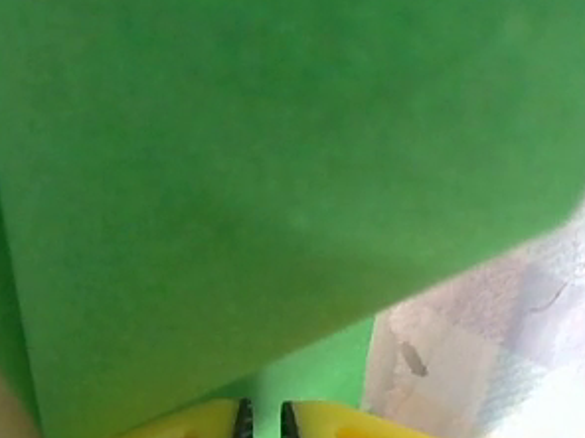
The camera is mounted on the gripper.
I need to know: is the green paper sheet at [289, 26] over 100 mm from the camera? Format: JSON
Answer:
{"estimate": false}
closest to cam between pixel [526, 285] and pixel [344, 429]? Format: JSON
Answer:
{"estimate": "pixel [344, 429]"}
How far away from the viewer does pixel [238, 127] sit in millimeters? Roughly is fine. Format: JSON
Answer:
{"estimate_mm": 65}
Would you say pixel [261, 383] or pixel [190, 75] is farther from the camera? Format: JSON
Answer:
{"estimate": "pixel [261, 383]"}
